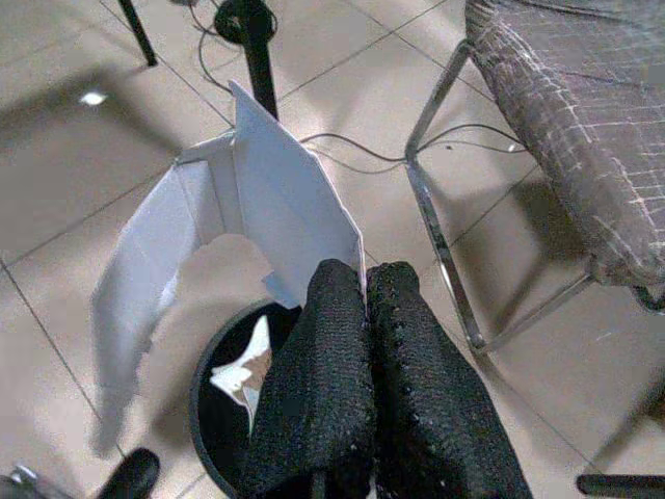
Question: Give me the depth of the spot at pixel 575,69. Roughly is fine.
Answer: 19 inches

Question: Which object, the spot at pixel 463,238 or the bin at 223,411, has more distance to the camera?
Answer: the spot at pixel 463,238

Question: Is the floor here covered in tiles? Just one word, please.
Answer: Yes

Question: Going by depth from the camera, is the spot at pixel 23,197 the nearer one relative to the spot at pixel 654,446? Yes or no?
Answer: no

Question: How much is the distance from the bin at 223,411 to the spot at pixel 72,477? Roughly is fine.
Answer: 12 inches

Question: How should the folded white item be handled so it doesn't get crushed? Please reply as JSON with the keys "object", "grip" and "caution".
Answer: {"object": "folded white item", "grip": "pinch one thin panel lightly between the fingers", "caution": "avoid squeezing hard or knocking the loose panels, since they look thin and could bend"}

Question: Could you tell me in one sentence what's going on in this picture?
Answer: A gripper with black knit-covered fingers is holding a folded white piece of card or similar thin material above a round black container on a tiled floor, with a cushioned metal-framed chair nearby.

